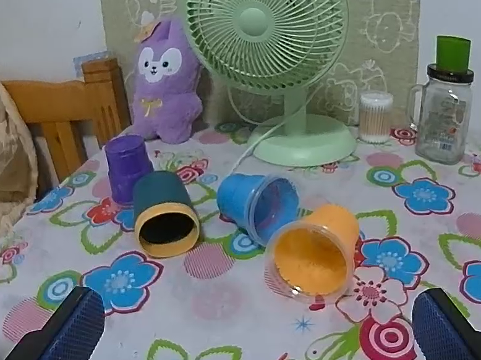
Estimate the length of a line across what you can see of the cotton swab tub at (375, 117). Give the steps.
Actual span ≈ 8.6 cm
Edges: (374, 143), (376, 91)
Span in the image = √((376 − 374)² + (143 − 91)²) = 52 px
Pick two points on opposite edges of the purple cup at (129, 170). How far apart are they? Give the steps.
Actual span ≈ 5.9 cm
Edges: (108, 174), (153, 166)
Span in the image = √((153 − 108)² + (174 − 166)²) = 46 px
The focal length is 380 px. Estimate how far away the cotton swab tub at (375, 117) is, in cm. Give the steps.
Depth = focal length × actual span / span in the image = 380 × 8.6 / 52 = 62.8 cm
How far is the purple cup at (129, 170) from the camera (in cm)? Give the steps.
Depth = focal length × actual span / span in the image = 380 × 5.9 / 46 = 48.7 cm
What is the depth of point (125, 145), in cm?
46.1
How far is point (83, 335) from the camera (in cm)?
9.3
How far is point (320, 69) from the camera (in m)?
0.466
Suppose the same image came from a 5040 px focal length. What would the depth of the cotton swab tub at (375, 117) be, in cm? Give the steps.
Depth = focal length × actual span / span in the image = 5040 × 8.6 / 52 = 833.5 cm
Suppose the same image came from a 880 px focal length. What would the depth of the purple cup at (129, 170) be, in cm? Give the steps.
Depth = focal length × actual span / span in the image = 880 × 5.9 / 46 = 112.9 cm
